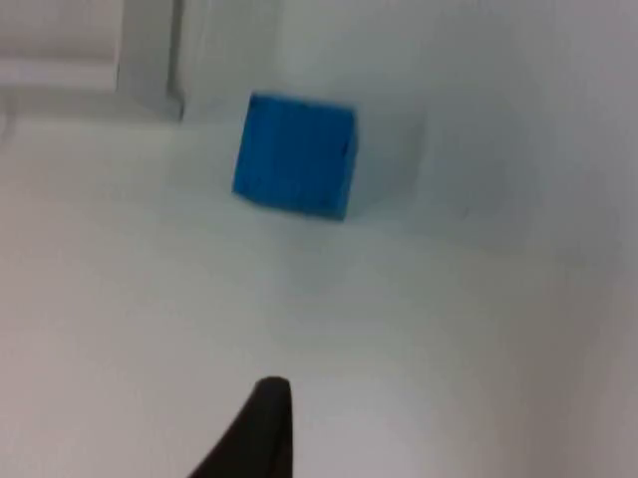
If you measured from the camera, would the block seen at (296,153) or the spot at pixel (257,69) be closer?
Should be the block seen at (296,153).

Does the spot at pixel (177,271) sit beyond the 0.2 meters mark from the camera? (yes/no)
Yes.

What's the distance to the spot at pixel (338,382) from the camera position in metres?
Its depth is about 0.313 meters.

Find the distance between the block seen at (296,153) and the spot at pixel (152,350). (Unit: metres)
0.135 meters or so.

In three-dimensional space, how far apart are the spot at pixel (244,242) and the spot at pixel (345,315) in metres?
Roughly 0.067 meters in a straight line.

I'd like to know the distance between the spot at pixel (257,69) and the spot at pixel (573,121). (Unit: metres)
Best guess: 0.170 meters.

